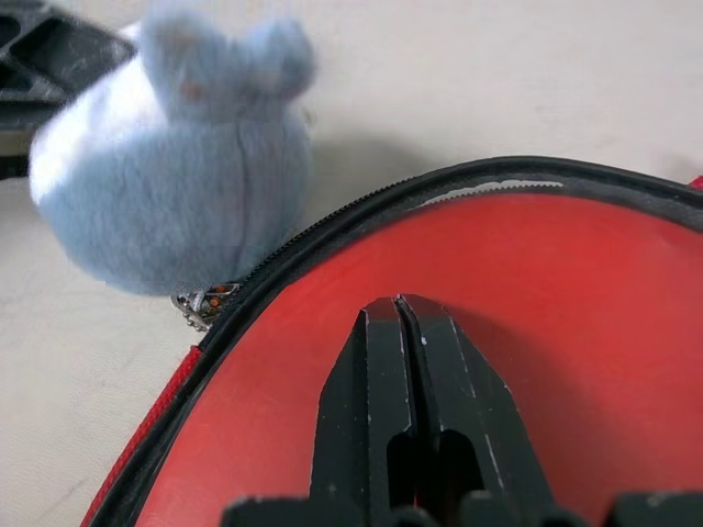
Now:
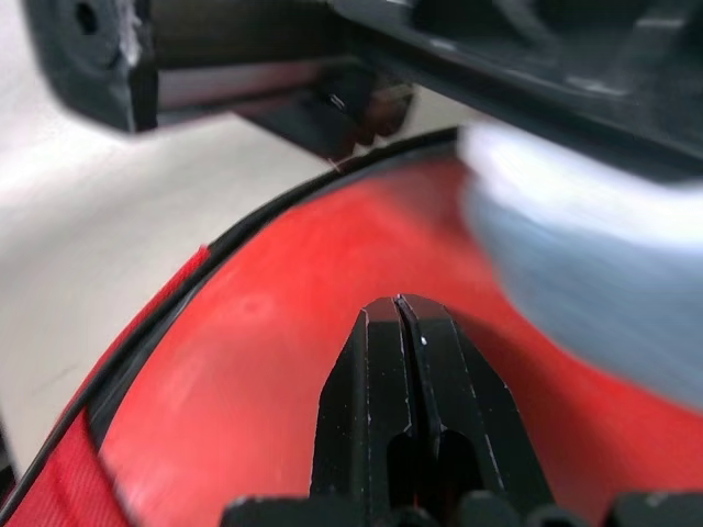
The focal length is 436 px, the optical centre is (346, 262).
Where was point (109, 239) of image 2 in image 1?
[114, 326]
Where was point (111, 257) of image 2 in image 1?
[118, 346]
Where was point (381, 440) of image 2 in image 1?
on the gripper
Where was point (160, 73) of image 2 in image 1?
moved
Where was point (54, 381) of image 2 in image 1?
[68, 501]
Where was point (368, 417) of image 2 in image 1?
on the gripper
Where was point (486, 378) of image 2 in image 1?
on the gripper
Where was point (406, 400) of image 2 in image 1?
on the gripper
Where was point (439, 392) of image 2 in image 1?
on the gripper
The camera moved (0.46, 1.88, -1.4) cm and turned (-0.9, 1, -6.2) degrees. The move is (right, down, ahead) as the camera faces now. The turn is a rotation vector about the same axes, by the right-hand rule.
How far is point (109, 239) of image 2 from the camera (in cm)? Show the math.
In image 1: (114, 326)
Lens distortion: small
Without the rotation = (114, 326) rotated by (0.9, -1, 6.2) degrees = (99, 294)
Disparity in y = 294 − 239 = 55 px
Pixels from centre = 294 − 262 = 32 px
Depth = (focal length × move down − pixels from centre × move ahead) / disparity = (436 × 1.88 − 32 × (-1.4)) / 55 = (819.68 − (-44.8)) / 55 = 864.48 / 55 = 15.7 cm
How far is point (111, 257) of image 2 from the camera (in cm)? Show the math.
In image 1: (118, 346)
Lens distortion: small
Without the rotation = (118, 346) rotated by (0.9, -1, 6.2) degrees = (101, 314)
Disparity in y = 314 − 257 = 57 px
Pixels from centre = 314 − 262 = 52 px
Depth = (focal length × move down − pixels from centre × move ahead) / disparity = (436 × 1.88 − 52 × (-1.4)) / 57 = (819.68 − (-72.8)) / 57 = 892.48 / 57 = 15.7 cm
